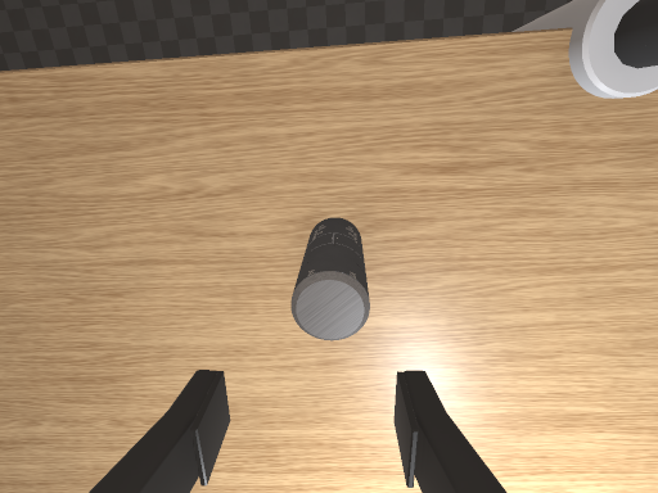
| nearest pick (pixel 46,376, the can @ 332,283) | the can @ 332,283 |
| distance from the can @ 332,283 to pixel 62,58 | 135.2 cm |
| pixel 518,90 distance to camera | 29.4 cm |
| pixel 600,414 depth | 41.4 cm |
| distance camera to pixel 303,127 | 31.3 cm |
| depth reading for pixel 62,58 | 107.9 cm |
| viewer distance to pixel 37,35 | 105.9 cm |
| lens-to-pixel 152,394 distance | 43.5 cm |
